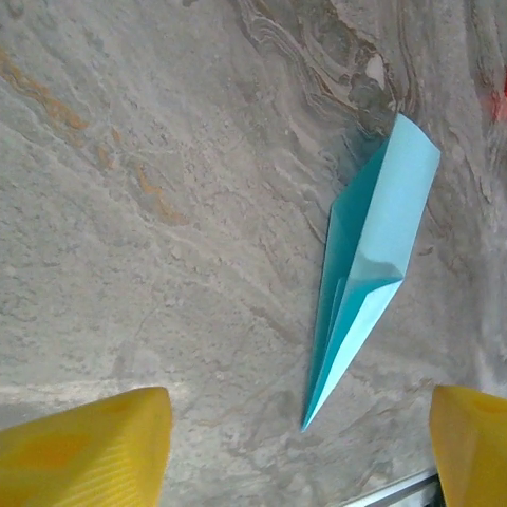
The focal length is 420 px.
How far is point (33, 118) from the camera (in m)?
0.136
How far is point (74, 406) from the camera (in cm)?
15.8
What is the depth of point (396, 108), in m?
0.282
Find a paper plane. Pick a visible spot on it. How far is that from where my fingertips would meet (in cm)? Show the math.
Where the fingertips would meet: at (299, 410), depth ≈ 9.3 cm
Paper plane: at (368, 264), depth ≈ 25.5 cm
Ahead = object depth - fingertip depth = 25.5 - 9.3 = 16.2 cm
Right of the fingertips ≈ 4.4 cm
Down from the fingertips ≈ -2.9 cm
Total distance = √(ahead² + right² + down²) = √(16.2² + 4.4² + (-2.9)²) = 17.0 cm
